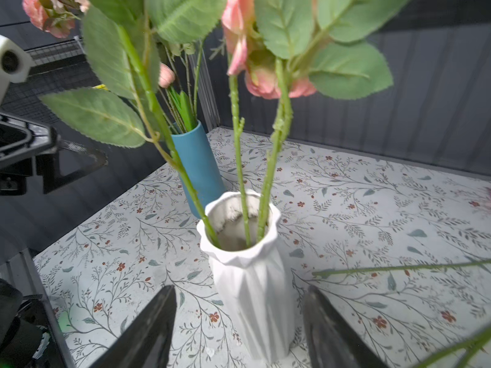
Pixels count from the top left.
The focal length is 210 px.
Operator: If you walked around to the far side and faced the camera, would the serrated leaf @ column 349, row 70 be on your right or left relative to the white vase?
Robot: Left
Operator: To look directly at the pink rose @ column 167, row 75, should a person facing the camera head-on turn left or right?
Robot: Right
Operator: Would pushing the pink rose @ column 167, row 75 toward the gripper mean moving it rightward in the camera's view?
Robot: Yes
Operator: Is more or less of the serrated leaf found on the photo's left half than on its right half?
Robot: Less
